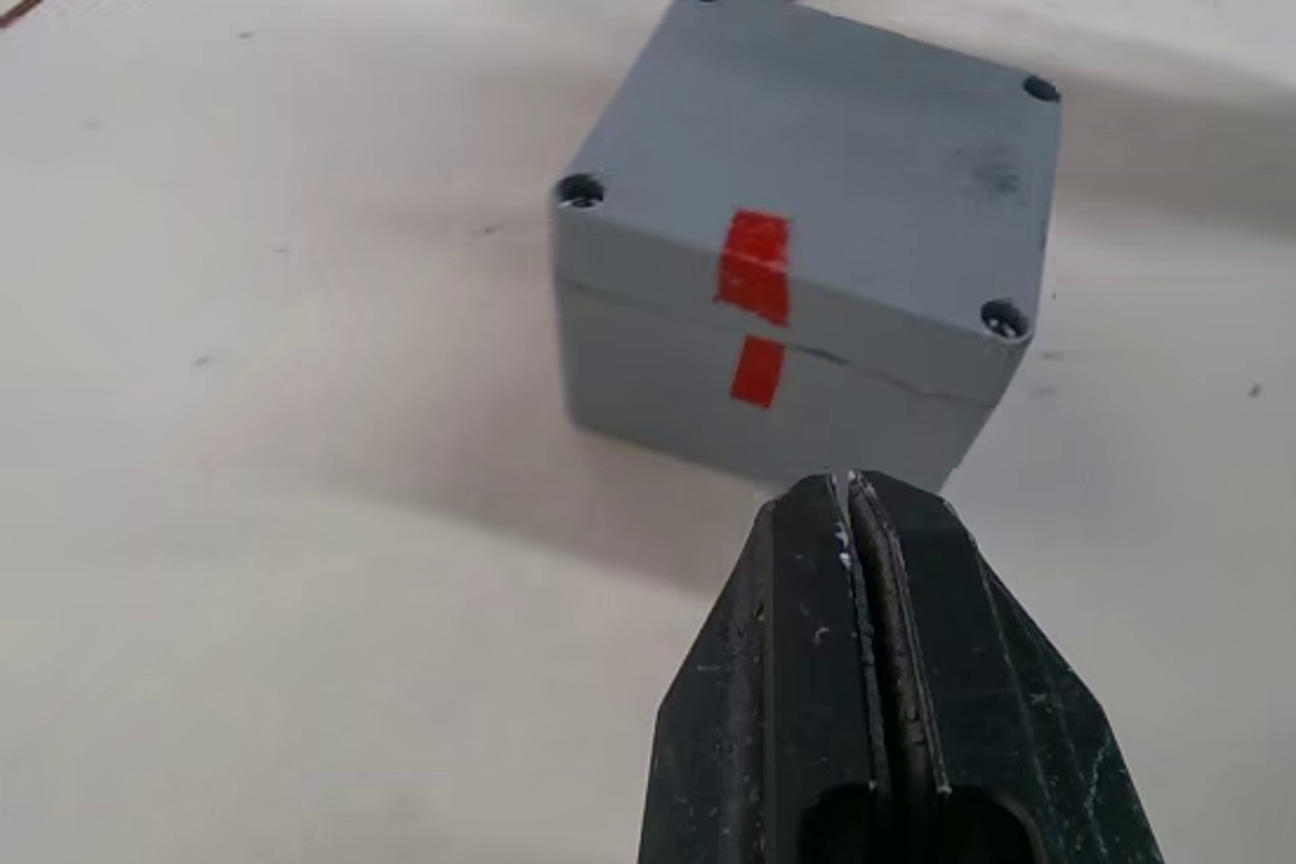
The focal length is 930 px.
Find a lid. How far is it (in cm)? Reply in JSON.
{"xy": [823, 149], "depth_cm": 15.0}
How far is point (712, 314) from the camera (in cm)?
14.2
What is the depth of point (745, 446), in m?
0.168
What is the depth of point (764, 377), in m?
0.151
